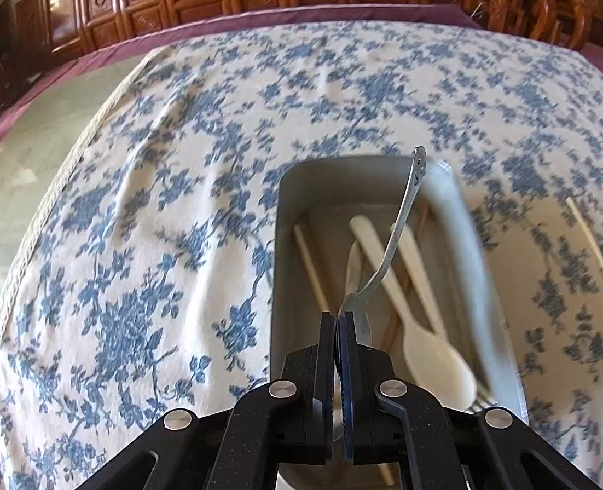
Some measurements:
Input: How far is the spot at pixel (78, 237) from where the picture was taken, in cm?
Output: It's 29.3 cm away.
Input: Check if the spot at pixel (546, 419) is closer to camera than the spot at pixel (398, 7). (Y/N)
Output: Y.
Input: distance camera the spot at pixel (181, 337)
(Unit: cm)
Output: Roughly 22.3 cm from the viewpoint.
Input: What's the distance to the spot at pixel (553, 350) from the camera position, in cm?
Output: It's about 18.1 cm away.
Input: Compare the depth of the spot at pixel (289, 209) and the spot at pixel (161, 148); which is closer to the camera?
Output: Going with the spot at pixel (289, 209).
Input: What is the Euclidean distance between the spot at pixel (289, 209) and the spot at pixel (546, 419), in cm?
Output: It's about 23.4 cm.
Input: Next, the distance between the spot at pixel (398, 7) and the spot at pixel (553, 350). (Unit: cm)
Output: Close to 116.7 cm.
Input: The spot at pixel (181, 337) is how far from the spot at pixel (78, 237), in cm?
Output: Looks like 17.6 cm.
